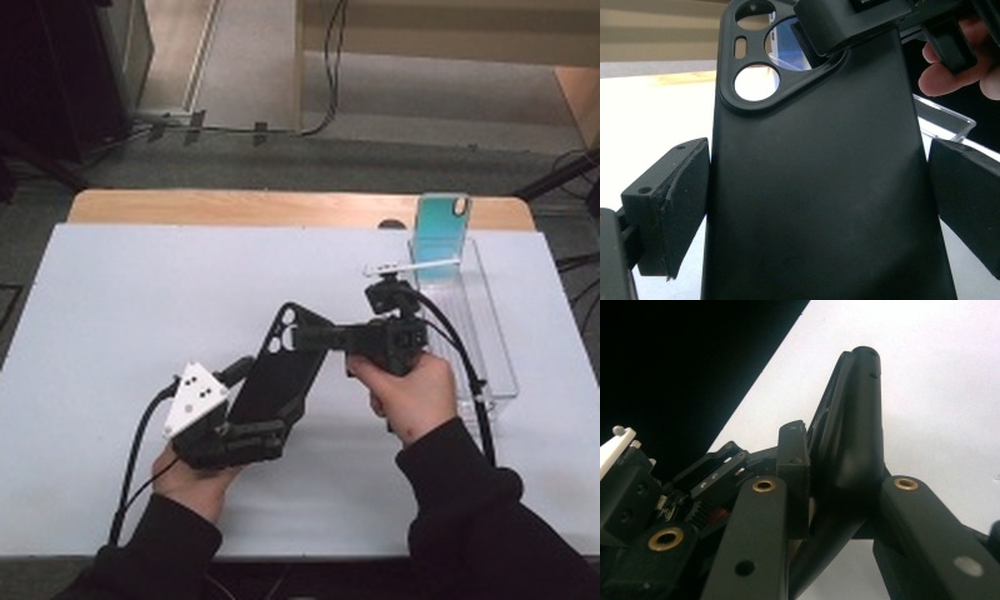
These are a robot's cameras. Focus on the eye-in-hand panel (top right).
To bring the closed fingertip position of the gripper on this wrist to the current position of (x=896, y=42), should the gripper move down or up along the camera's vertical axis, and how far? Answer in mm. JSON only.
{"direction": "up", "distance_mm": 43}

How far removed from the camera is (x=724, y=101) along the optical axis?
96mm

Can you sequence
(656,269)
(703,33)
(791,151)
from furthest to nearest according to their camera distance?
1. (703,33)
2. (791,151)
3. (656,269)

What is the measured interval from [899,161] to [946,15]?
104mm

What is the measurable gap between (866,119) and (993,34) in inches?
3.12

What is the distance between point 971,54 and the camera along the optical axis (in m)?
0.137

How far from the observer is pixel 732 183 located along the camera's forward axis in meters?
0.089

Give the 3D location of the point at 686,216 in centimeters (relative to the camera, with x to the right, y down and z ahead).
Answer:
(-3.2, 1.9, 7.6)

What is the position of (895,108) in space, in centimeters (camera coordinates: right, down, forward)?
(3.3, -1.4, 9.4)

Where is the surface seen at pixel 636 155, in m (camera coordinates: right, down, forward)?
(-0.156, 0.005, 0.252)

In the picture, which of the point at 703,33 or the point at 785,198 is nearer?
the point at 785,198

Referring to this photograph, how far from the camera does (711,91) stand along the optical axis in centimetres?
40.3

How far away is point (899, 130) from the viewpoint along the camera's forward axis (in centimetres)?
9.1

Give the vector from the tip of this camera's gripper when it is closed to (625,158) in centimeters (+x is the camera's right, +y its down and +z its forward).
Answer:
(-16.8, 0.6, 13.4)

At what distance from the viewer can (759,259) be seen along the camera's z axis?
82 millimetres

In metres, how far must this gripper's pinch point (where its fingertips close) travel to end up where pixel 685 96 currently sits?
0.320

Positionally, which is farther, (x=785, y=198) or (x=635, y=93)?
(x=635, y=93)

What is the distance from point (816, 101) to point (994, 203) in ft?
0.193

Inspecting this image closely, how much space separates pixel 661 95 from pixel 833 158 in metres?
0.346

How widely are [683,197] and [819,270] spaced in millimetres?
45

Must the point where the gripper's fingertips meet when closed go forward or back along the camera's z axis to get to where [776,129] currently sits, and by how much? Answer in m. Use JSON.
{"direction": "back", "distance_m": 0.019}

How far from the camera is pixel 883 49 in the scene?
0.103 meters

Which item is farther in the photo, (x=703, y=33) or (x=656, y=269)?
(x=703, y=33)

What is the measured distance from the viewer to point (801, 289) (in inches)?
3.11

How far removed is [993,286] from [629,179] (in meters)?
0.307

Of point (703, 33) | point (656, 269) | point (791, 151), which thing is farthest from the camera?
point (703, 33)

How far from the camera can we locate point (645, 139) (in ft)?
0.904
